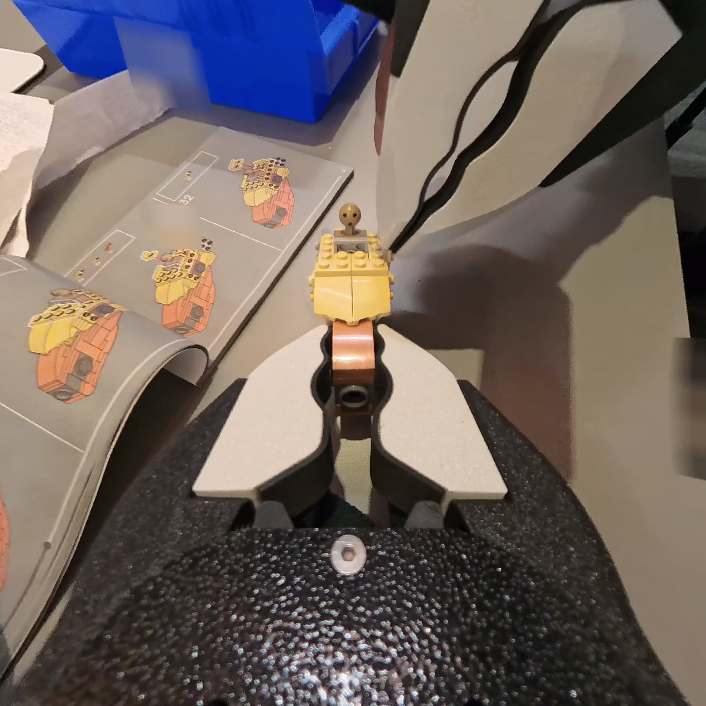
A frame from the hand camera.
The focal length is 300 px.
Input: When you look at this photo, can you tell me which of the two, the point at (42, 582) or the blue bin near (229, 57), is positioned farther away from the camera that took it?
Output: blue bin near (229, 57)
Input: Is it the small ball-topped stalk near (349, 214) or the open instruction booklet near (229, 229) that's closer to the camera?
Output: small ball-topped stalk
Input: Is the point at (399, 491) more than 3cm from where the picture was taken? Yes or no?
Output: Yes.
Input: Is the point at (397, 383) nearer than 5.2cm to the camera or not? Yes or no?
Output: No.
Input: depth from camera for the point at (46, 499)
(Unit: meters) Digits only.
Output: 0.125
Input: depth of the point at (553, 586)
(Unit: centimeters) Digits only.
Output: 4.6
